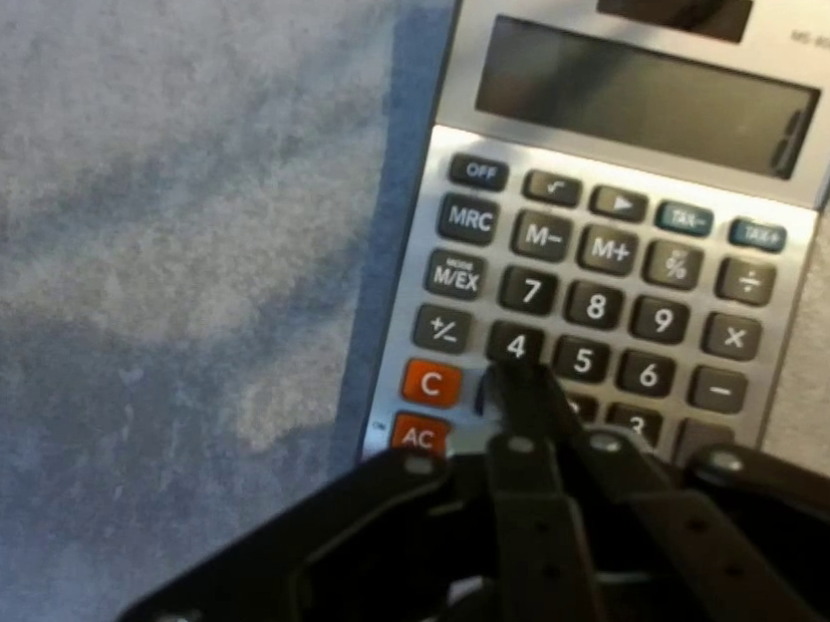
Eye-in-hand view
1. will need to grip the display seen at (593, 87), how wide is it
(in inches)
0.9 in
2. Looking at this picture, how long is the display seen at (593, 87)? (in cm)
8.2 cm
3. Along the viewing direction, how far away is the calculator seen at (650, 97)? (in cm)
18.2 cm
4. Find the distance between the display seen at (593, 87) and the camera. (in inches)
7.2 in
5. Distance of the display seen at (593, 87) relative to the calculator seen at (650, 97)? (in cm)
1.4 cm
